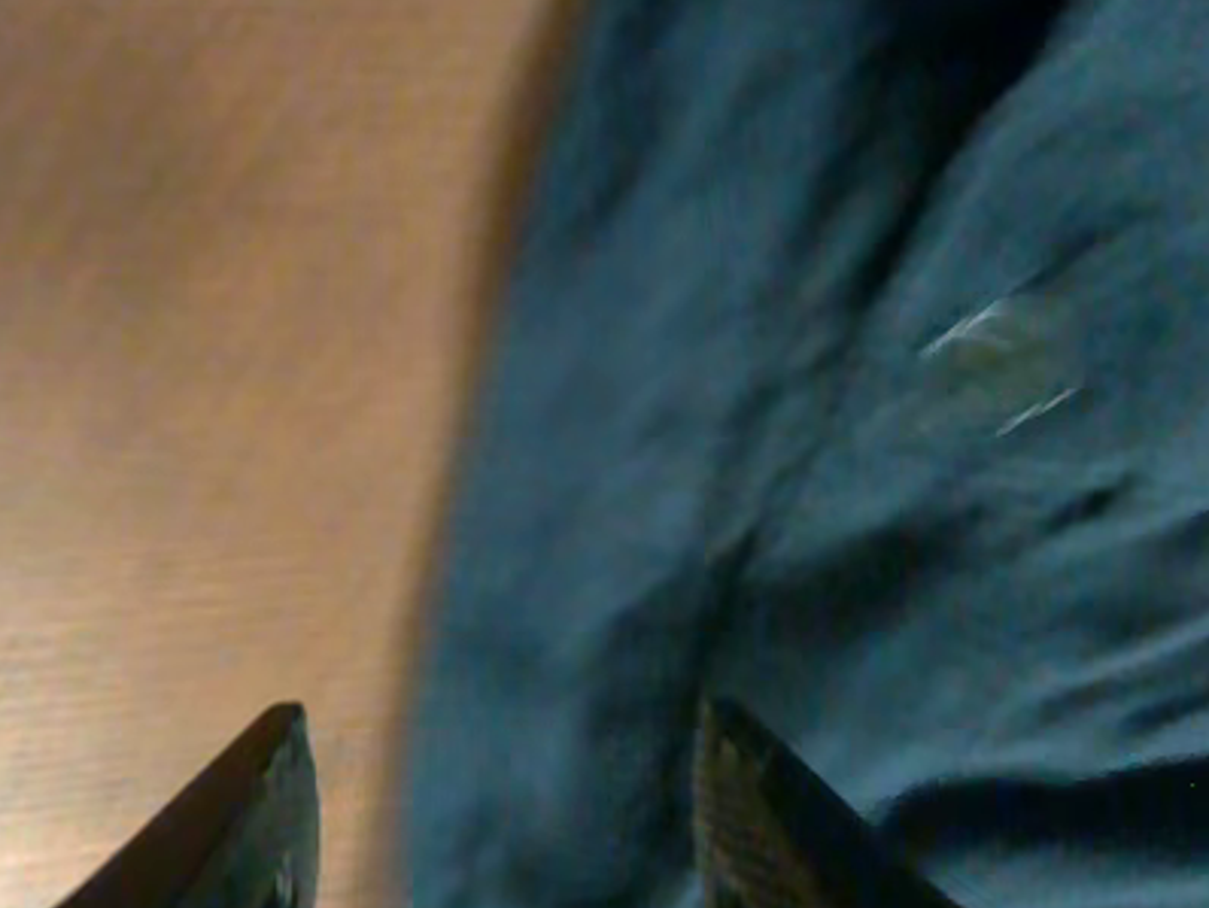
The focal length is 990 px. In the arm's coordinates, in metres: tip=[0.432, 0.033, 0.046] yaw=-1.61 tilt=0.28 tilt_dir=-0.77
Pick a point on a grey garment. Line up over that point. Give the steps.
Grey garment: at (1019, 95)
Where the gripper would land: (439, 538)
Offset right in the picture ≈ 0.076 m
Offset up in the picture ≈ 0.065 m
Picture right, in the arm's axes = (cos(yaw), sin(yaw)) = (cos(-1.61), sin(-1.61)) = (-0.039, -0.999)
Picture up, in the arm's axes = (-sin(yaw), cos(yaw)) = (0.999, -0.039)
Move = offset right × picture right + offset up × picture up = 0.076 × (-0.039, -0.999) + 0.065 × (0.999, -0.039) = (0.062, -0.078) m
New position = tip + move = (0.432, 0.033) + (0.062, -0.078) = (0.494, -0.045) m
Distance to move = √(0.062² + (-0.078)²) = 0.100 m
Lined up already (within 0.02 m)? 0.100 ≥ 0.02, so no
